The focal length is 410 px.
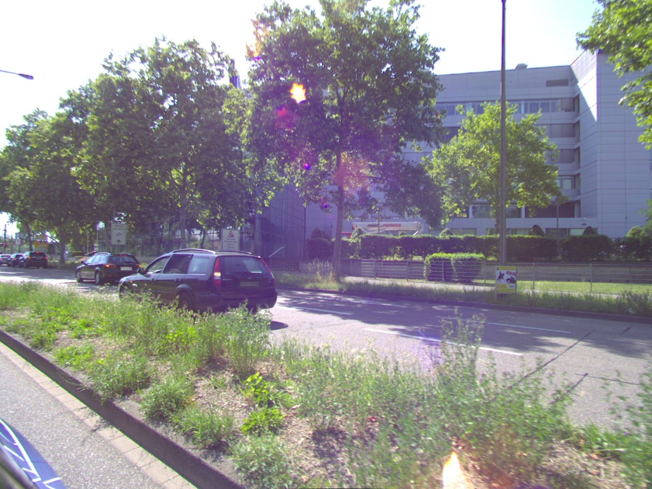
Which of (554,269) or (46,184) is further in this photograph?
(46,184)

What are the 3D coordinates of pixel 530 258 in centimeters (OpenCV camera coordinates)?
(1453, 100, 2830)

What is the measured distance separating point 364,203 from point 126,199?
2123cm

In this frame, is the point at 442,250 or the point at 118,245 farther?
the point at 118,245

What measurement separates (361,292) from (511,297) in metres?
5.53

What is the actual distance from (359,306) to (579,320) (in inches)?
232

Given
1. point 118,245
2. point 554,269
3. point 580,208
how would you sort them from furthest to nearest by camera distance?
1. point 580,208
2. point 118,245
3. point 554,269

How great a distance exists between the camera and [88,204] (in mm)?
40341

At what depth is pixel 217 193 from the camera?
89.2 ft

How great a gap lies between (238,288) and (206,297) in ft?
3.30

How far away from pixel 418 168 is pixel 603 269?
17350 millimetres

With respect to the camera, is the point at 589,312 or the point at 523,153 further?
the point at 523,153

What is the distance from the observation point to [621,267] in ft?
86.3

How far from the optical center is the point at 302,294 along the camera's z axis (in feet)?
27.1

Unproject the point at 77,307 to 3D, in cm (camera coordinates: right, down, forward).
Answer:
(-475, 116, 797)

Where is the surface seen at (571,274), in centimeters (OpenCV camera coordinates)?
(1654, 195, 2672)

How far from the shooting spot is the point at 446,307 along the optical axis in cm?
1274

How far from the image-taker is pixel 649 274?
26029 millimetres

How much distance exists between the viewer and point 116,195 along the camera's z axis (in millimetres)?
29509

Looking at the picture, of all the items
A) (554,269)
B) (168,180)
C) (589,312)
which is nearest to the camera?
(589,312)

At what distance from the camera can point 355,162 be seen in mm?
21789

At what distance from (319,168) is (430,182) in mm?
6779

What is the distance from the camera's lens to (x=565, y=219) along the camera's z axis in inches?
2023
